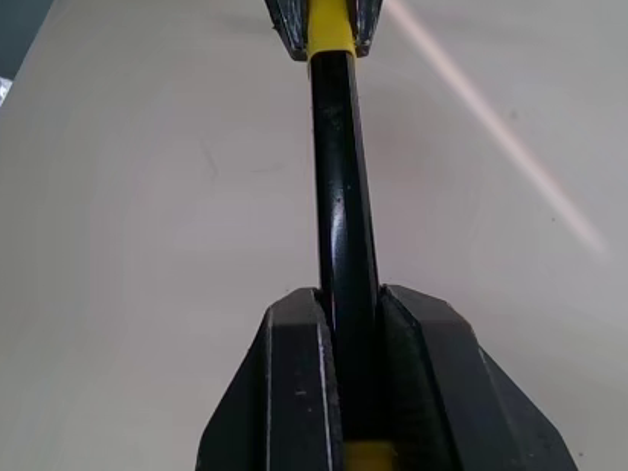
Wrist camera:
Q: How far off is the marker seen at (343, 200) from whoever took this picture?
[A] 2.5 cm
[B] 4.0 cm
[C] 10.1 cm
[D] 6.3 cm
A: C
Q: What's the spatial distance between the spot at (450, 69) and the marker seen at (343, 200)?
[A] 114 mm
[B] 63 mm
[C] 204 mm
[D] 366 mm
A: C
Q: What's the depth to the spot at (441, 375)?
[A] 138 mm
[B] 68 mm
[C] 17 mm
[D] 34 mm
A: B
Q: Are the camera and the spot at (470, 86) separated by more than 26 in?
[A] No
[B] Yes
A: A
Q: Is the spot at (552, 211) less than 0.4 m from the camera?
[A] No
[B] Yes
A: B
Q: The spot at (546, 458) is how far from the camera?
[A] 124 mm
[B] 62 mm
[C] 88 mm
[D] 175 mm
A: B
